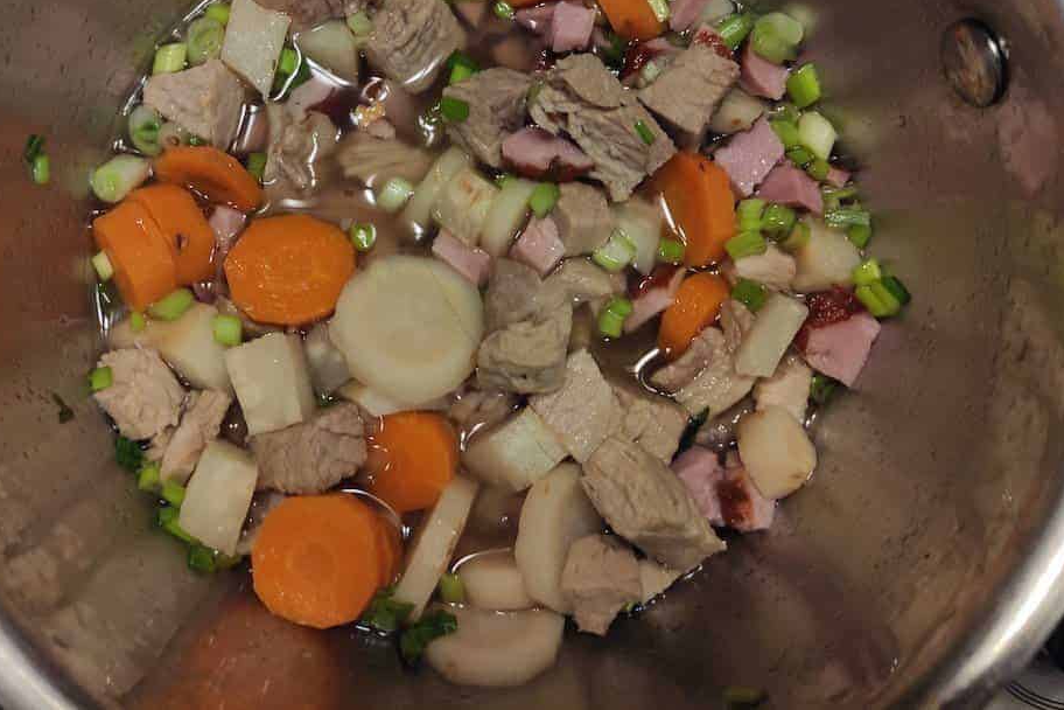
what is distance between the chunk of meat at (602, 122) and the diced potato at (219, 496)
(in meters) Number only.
0.100
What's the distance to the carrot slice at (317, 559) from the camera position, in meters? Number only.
0.260
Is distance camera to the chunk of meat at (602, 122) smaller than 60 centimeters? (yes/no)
yes
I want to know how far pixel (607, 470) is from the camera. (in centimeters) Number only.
26.3
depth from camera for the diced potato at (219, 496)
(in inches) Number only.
10.5
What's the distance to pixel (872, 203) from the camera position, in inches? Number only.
11.1
